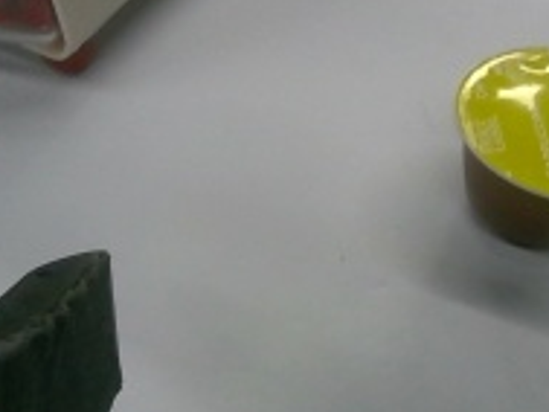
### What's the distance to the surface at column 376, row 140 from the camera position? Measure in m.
0.194

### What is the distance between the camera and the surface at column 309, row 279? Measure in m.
0.162

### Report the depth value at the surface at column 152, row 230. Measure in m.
0.174

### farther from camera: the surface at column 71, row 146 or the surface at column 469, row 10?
surface at column 469, row 10

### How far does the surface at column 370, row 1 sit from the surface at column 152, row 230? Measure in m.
0.129

